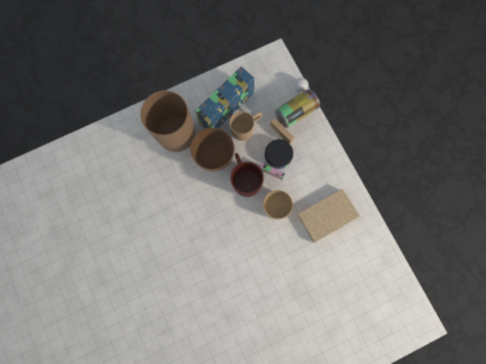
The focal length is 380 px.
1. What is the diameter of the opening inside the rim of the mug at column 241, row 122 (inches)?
2.7 inches
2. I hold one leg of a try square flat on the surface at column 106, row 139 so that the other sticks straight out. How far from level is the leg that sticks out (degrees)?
90°
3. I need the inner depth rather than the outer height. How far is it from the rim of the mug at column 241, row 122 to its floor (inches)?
2.4 inches
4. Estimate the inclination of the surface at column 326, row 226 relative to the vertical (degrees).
90°
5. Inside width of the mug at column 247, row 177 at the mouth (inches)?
3.4 inches
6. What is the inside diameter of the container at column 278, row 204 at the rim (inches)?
3.1 inches
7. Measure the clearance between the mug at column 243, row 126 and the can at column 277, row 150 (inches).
2.3 inches
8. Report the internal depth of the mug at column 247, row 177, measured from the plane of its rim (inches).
3.0 inches
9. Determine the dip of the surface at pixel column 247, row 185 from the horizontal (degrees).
0°
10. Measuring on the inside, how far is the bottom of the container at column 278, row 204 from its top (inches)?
1.6 inches
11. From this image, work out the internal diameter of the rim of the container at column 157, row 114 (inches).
4.8 inches
